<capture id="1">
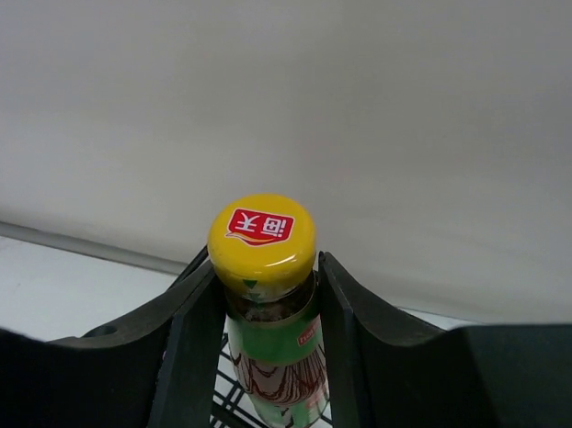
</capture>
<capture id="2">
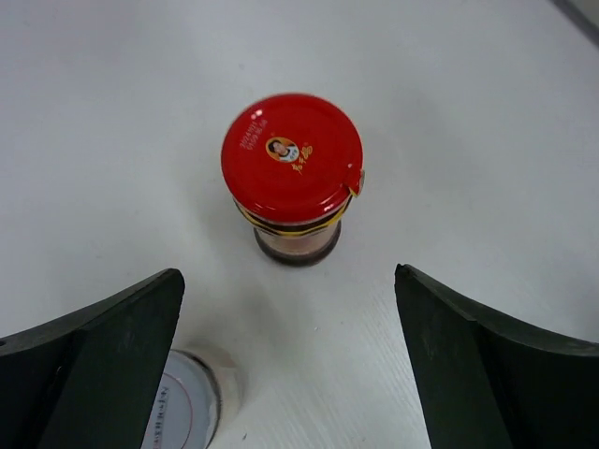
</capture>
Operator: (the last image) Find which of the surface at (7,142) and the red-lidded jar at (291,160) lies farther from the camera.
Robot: The surface at (7,142).
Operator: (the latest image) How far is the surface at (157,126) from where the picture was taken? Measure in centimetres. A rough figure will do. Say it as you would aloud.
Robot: Thirty-three centimetres.
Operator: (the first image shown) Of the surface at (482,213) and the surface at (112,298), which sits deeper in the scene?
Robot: The surface at (112,298).
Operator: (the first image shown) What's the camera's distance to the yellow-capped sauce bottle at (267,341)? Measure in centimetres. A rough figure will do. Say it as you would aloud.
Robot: Twelve centimetres.
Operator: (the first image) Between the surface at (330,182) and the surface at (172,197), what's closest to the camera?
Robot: The surface at (330,182).
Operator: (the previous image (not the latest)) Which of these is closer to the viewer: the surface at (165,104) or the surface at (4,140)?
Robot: The surface at (165,104).
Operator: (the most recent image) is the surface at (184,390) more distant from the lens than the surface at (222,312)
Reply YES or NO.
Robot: NO.
